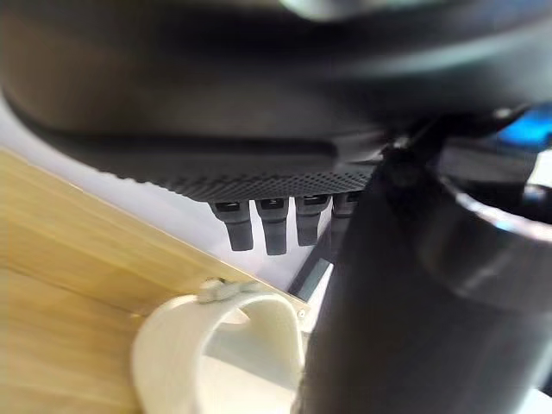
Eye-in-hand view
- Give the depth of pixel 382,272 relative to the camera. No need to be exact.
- Approximately 5 cm.
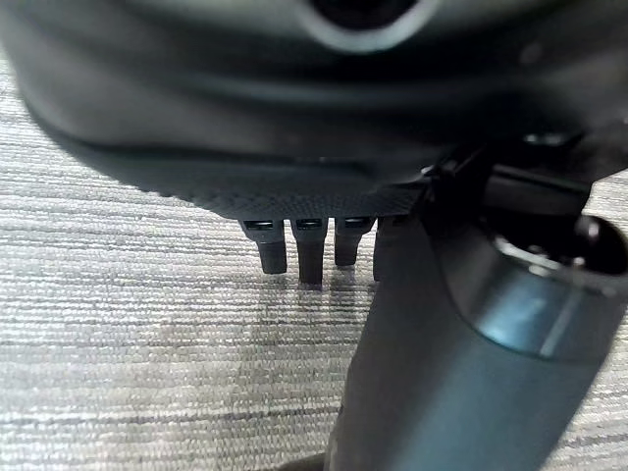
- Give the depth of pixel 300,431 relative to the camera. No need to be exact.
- Approximately 15 cm.
